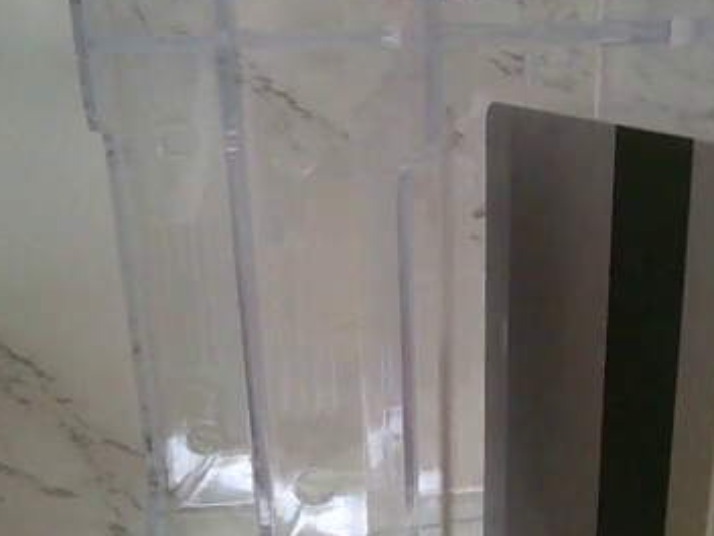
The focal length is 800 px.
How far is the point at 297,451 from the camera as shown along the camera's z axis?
176 millimetres

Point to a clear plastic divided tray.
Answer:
[264,199]

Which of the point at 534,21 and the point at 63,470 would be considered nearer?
the point at 534,21

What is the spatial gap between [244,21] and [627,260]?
0.10 metres

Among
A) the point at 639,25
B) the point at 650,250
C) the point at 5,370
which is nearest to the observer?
the point at 650,250

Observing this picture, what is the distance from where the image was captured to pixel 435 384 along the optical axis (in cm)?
17.1

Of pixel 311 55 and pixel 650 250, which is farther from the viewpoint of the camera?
pixel 311 55

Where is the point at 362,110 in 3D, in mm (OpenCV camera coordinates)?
(1, -30, 156)

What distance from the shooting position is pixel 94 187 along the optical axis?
161mm

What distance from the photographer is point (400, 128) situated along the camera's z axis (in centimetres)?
15.7

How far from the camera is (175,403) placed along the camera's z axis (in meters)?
0.17

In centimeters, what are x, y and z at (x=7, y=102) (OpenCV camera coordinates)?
(-6.5, -3.1, 15.7)

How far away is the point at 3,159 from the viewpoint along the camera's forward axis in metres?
0.16

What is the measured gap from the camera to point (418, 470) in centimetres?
17.6

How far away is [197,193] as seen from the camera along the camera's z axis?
161 mm

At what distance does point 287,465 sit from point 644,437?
111 mm

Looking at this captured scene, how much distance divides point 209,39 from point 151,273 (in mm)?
47

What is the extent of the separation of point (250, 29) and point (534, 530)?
4.13 inches
